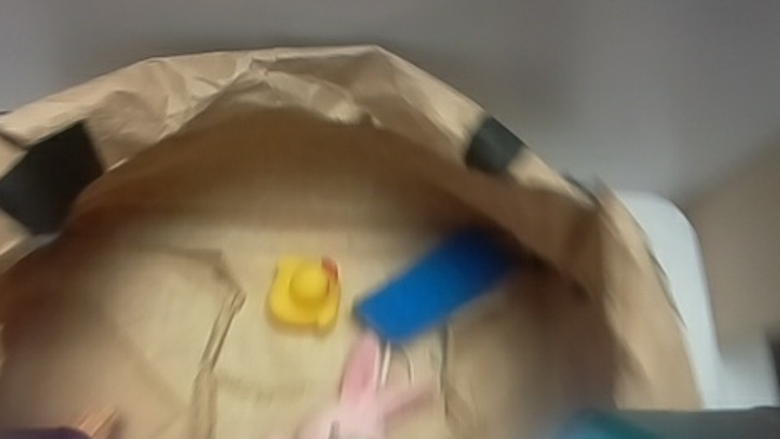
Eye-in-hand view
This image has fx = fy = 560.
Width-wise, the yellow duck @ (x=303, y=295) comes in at 3.0 cm.
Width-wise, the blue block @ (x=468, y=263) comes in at 2.7 cm.
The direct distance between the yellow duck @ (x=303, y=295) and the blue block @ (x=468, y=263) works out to 7.5 cm.
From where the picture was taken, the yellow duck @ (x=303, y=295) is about 23.6 cm away.
